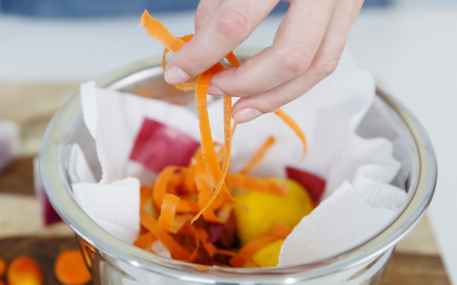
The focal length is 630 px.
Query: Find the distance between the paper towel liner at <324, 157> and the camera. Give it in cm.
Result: 31.6 cm, roughly.
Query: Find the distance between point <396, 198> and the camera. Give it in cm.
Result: 26.5 cm, roughly.
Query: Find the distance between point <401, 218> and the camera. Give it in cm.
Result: 23.3 cm, roughly.
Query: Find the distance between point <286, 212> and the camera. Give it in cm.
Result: 29.1 cm, roughly.
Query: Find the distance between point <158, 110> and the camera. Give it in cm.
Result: 31.7 cm, roughly.
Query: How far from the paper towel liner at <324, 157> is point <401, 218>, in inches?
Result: 3.4 in or so.
